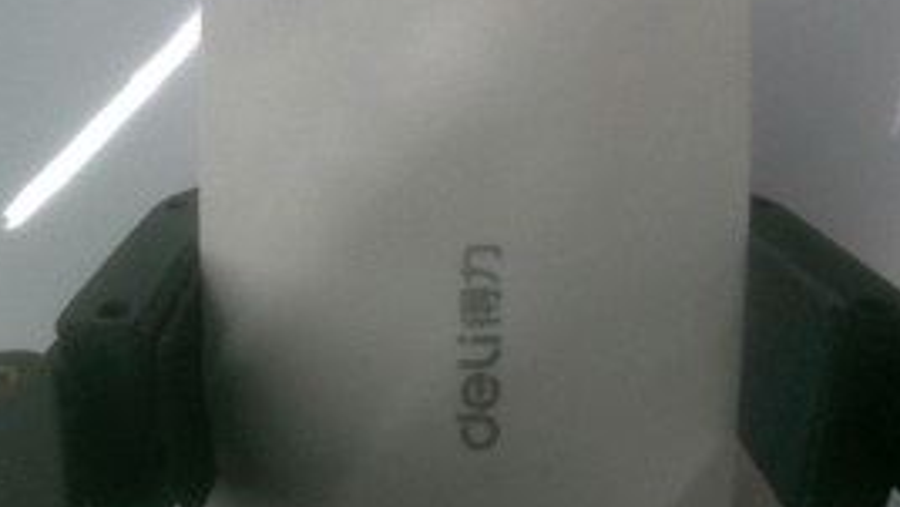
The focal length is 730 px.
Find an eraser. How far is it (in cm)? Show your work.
Location: (468, 169)
Edge pixels: (203, 188), (747, 188)
Apparent size = 747 - 203 = 544 px
Actual size ≈ 6.3 cm
Depth = focal length × actual size / apparent size = 730 × 6.3 / 544 = 8.5 cm
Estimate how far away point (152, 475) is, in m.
0.071
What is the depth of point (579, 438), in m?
0.083
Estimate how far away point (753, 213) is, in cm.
8.7
